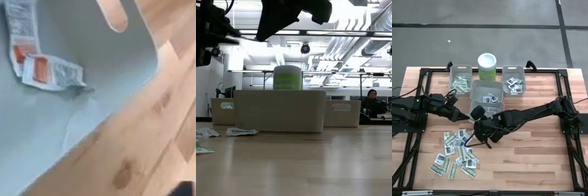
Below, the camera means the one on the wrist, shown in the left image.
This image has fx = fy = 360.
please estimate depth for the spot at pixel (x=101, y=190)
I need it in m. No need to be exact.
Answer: About 0.32 m.
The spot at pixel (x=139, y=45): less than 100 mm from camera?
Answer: No
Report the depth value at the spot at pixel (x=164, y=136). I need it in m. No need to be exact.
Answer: Around 0.41 m.
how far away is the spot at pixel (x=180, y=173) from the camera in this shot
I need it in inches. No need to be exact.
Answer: 16 in.
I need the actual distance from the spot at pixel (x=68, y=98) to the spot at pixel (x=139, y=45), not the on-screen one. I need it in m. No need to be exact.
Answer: Estimated: 0.07 m.
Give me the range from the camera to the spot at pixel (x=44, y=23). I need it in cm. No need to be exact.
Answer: Approximately 32 cm.
